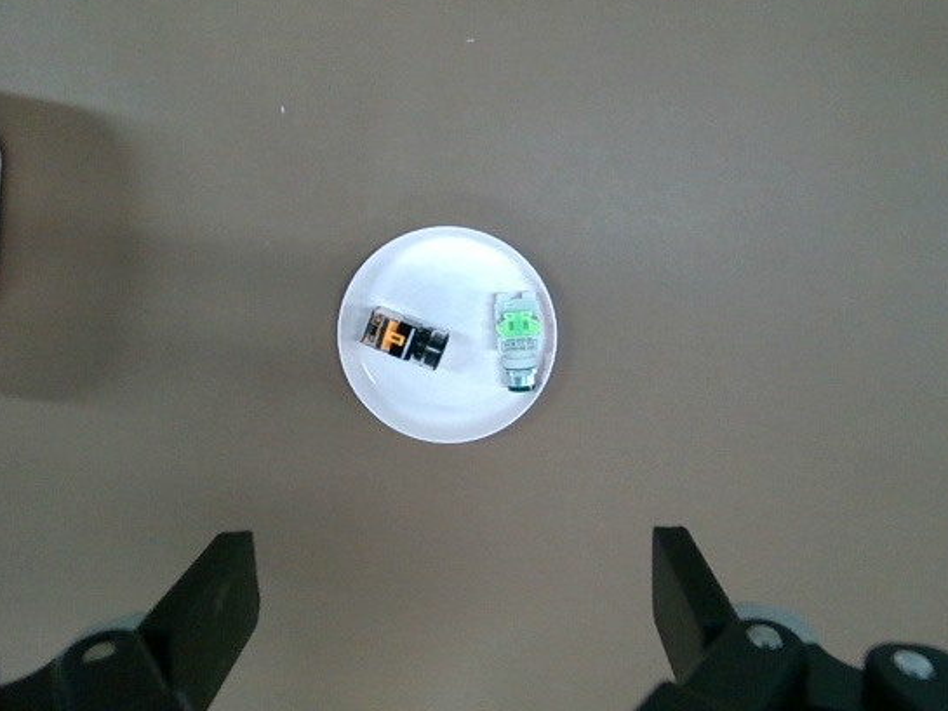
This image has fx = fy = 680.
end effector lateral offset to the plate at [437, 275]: 3.7 cm left
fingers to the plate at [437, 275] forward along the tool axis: 41.3 cm
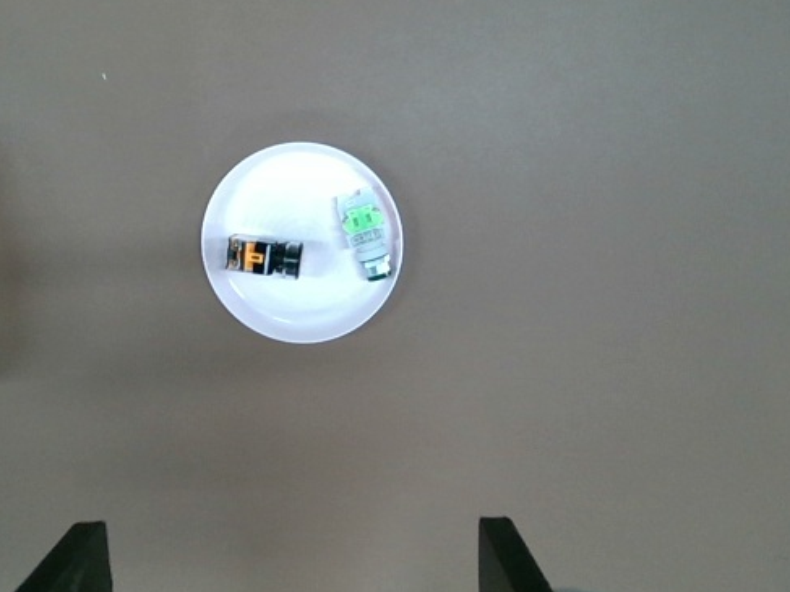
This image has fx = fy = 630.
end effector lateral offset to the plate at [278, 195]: 3.7 cm left
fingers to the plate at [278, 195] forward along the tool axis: 42.6 cm
